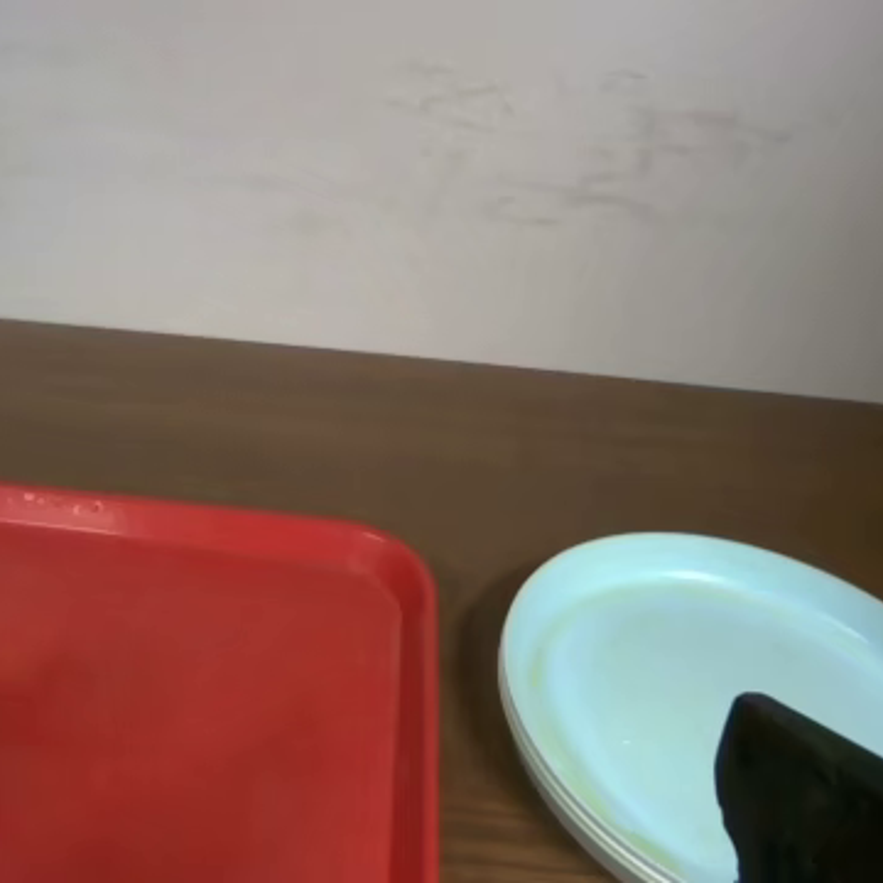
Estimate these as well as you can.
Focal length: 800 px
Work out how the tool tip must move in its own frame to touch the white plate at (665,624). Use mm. right by 148mm, then down by 154mm, then forward by 220mm
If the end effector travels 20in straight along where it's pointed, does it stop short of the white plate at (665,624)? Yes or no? no
